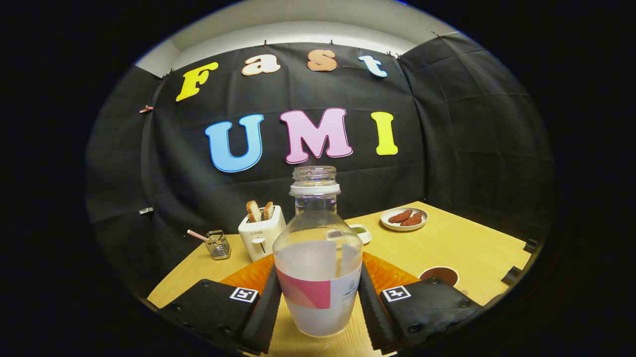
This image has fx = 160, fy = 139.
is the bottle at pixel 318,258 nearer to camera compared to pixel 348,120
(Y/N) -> Y.
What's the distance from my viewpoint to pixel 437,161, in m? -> Roughly 0.937m.
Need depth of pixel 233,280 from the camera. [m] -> Roughly 0.080m.
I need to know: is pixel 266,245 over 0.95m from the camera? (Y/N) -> N.
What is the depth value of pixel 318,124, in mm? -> Roughly 753mm.
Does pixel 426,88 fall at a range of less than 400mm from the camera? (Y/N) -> N.
